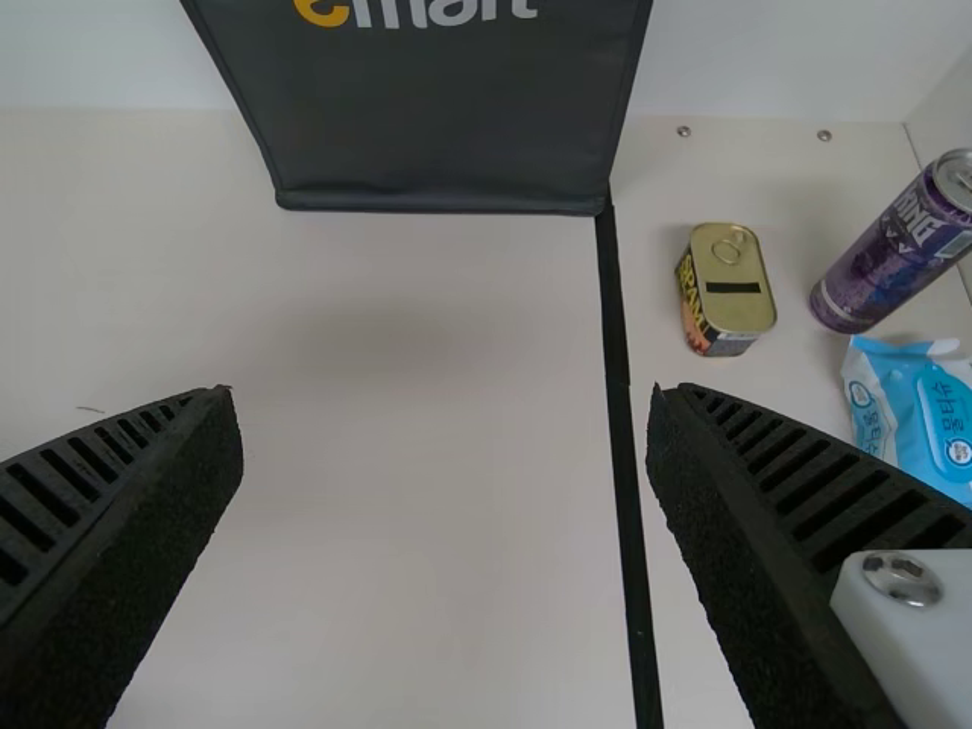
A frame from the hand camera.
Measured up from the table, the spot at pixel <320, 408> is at 0 mm.
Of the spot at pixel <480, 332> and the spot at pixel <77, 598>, the spot at pixel <480, 332> is lower.
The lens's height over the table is 434 mm.
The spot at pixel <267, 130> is 86 mm above the table.
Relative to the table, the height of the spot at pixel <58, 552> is 360 mm.
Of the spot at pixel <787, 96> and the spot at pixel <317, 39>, the spot at pixel <787, 96> is lower.
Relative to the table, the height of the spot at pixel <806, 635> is 367 mm.
